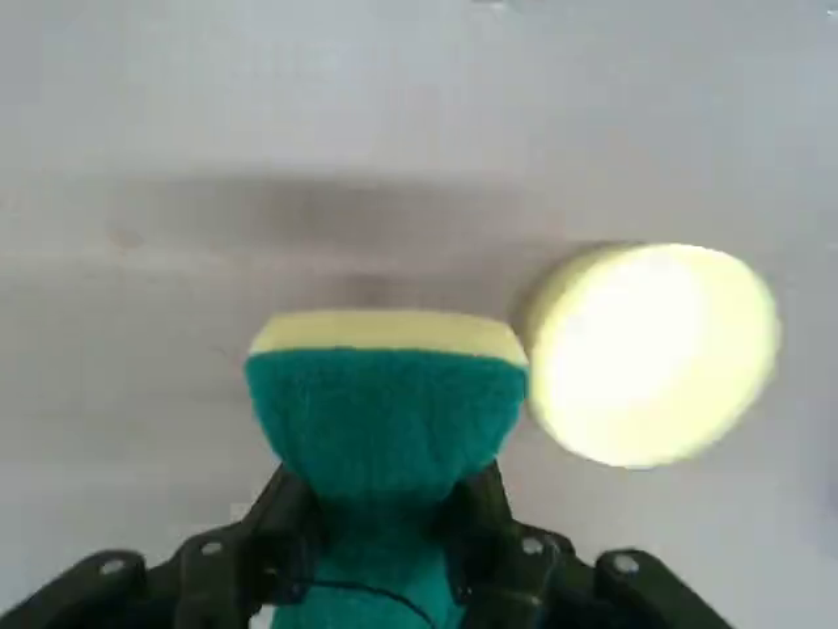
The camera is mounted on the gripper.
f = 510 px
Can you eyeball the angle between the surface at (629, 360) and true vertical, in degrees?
roughly 86 degrees
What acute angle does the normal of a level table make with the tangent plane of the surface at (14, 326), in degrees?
roughly 90 degrees
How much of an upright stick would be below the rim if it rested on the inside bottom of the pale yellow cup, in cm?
roughly 3 centimeters
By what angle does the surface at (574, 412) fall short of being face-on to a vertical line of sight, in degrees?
roughly 55 degrees
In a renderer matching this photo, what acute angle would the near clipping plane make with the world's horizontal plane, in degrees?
roughly 23 degrees
